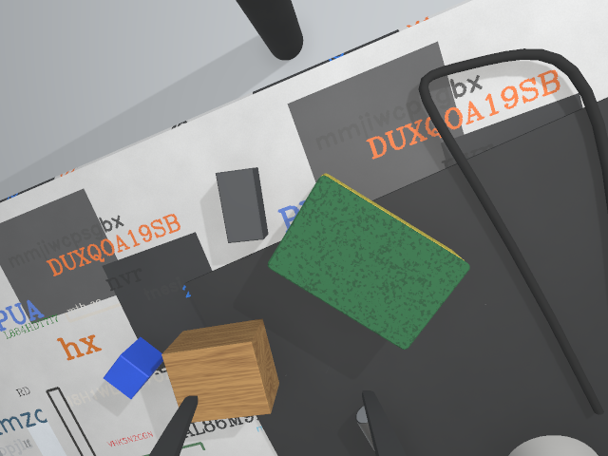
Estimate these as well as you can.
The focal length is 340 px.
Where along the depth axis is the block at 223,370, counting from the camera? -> 221 mm
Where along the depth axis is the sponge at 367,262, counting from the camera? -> 197 mm
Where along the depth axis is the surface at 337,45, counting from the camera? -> 842 mm
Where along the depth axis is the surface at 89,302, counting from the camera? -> 263 mm
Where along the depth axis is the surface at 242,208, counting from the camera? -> 216 mm
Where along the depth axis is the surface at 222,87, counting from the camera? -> 894 mm
